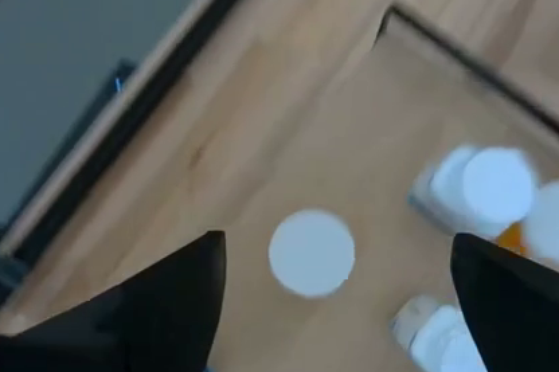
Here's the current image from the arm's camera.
Operator: Which way could the white bottle located at column 429, row 325 slide in the image and risk hitting the round white cap located at column 312, row 246, right or left? Format: JSON
Robot: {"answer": "left"}
Operator: To tow the white bottle located at column 429, row 325 toward the nearer side edge of the picture, do you pull it left? Format: JSON
Robot: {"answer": "no"}
